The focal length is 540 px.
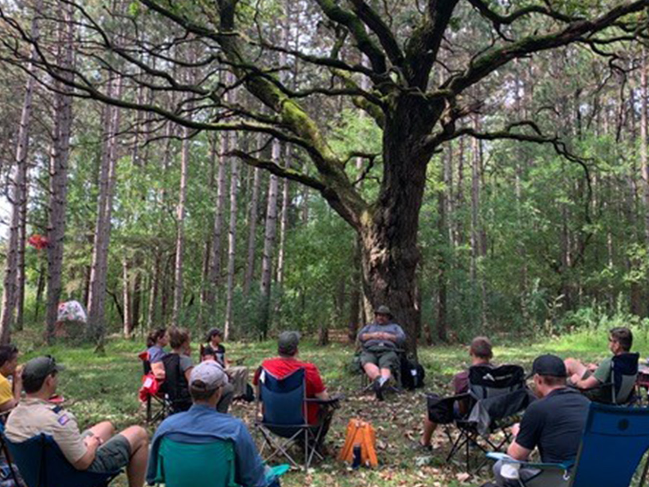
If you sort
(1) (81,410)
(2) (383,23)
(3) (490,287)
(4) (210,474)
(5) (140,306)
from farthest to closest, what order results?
1. (5) (140,306)
2. (3) (490,287)
3. (2) (383,23)
4. (1) (81,410)
5. (4) (210,474)

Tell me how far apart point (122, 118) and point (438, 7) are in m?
21.0

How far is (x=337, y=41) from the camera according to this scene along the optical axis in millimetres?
9457

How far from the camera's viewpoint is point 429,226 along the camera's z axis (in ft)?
56.9

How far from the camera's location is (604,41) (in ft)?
25.0

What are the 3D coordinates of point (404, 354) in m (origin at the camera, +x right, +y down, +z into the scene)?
(1.12, 1.54, 7.49)

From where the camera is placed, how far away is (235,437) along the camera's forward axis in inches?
113

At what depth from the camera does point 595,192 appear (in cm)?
2360

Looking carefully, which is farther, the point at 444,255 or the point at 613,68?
the point at 444,255

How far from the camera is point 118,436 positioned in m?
3.69

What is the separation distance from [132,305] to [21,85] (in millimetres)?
12422

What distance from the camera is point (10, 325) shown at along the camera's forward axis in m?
11.2

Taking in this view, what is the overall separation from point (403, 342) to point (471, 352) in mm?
2438

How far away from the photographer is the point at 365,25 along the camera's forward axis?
11.2m

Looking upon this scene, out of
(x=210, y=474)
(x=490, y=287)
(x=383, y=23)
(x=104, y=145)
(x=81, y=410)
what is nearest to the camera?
(x=210, y=474)

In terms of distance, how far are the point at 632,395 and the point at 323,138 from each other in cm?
586

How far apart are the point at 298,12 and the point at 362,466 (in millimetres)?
16594

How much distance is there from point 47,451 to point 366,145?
13.5 meters

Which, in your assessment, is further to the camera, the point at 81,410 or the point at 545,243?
the point at 545,243

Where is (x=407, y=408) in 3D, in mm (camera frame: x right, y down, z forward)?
(1014, 2011, 6553)

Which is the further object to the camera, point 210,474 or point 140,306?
point 140,306

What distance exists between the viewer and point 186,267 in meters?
25.7

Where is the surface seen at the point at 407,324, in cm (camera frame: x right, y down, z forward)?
(127, 123, 817)
